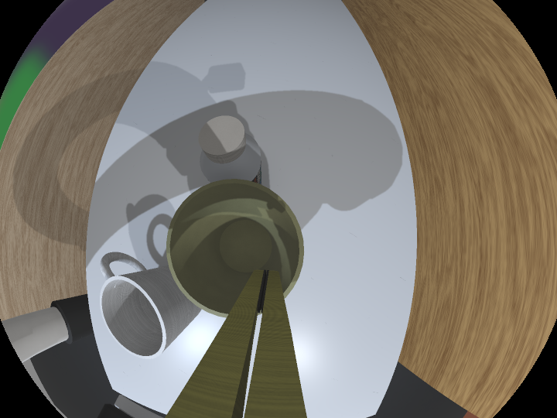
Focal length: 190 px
the bottle at (229,151) vs the spot at pixel (240,250) closest ... the bottle at (229,151)
the cup at (231,242)/the spot at pixel (312,32) closer to camera ... the cup at (231,242)
the mug at (138,312) z distance from camera ... 5.3 inches
closer to camera (the spot at pixel (173,183) vs the spot at pixel (230,171)) ... the spot at pixel (230,171)
